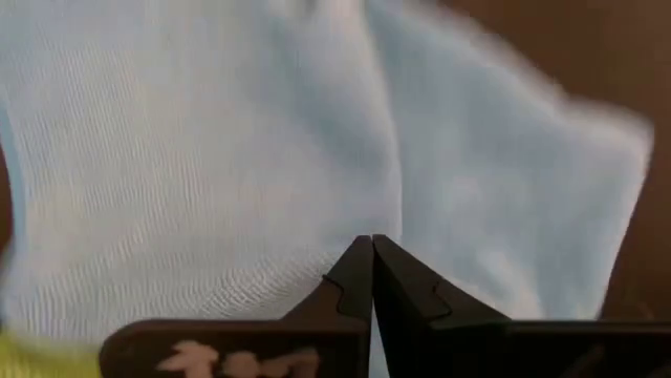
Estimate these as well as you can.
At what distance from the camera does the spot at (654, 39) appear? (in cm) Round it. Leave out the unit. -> 18
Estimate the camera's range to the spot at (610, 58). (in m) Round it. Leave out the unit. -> 0.18
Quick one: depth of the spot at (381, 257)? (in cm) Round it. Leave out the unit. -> 9
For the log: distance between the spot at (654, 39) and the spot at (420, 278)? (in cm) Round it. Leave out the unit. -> 21
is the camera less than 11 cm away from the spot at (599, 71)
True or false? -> false
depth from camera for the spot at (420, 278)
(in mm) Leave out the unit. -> 73
